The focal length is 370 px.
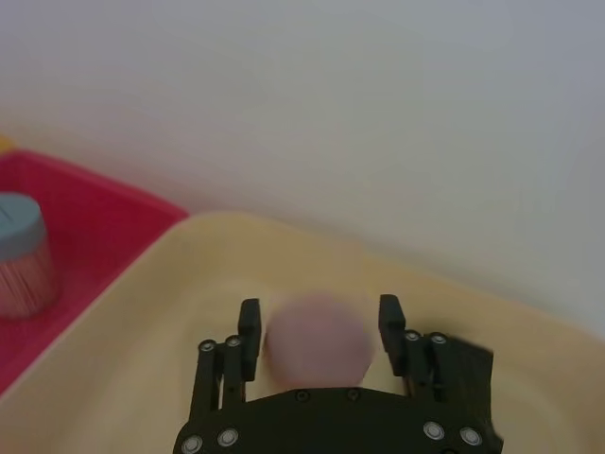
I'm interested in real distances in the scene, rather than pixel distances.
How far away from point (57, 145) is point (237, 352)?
1.232ft

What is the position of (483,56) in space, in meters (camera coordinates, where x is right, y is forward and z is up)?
(0.118, 0.242, 0.112)

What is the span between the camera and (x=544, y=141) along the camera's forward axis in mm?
259

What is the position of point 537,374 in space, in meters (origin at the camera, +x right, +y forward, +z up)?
(0.198, 0.312, -0.125)

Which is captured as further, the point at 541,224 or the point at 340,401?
the point at 541,224

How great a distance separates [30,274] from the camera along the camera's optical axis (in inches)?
10.03

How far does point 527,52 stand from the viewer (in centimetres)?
23.4

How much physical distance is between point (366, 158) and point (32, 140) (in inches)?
14.39

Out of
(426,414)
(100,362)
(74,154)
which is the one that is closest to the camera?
(426,414)

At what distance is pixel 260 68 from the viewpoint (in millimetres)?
291

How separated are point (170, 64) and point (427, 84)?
8.26 inches

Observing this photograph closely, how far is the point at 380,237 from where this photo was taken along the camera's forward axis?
347 millimetres

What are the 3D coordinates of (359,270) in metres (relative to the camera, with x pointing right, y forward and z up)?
(0.047, 0.314, -0.036)

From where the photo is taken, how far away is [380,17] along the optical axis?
248 millimetres

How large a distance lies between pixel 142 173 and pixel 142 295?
0.561ft

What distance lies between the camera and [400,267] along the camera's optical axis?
309 mm

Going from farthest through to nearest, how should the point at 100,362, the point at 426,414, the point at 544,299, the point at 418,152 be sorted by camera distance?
the point at 544,299
the point at 418,152
the point at 100,362
the point at 426,414

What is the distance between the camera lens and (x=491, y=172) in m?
0.282

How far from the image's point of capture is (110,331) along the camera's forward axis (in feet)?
0.777

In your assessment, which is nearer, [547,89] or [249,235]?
[547,89]

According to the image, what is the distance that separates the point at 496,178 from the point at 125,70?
32.6cm

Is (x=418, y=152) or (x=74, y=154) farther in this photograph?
(x=74, y=154)

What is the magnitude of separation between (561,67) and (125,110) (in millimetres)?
352
